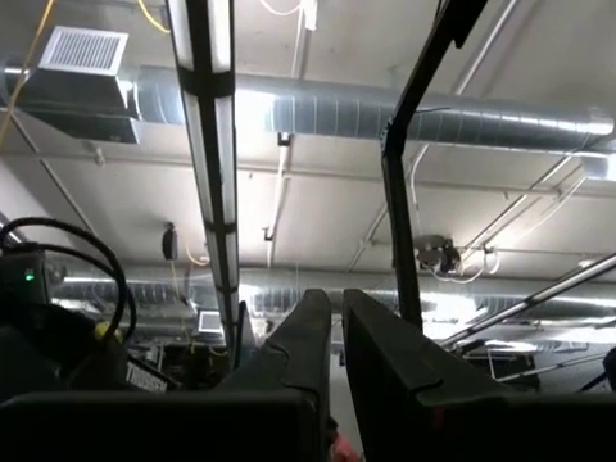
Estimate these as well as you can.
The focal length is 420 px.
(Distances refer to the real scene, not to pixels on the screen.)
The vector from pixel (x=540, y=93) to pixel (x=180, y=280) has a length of 353 centimetres.
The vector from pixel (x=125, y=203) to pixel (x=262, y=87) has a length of 200 centimetres.
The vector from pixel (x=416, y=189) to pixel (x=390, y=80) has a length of 118 centimetres.
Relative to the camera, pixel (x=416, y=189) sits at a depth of 344 centimetres.
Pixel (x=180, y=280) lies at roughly 430 centimetres from the camera.
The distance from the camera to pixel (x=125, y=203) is 354 centimetres.
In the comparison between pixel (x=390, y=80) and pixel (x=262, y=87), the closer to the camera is pixel (x=262, y=87).
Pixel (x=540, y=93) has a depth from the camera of 257 centimetres.
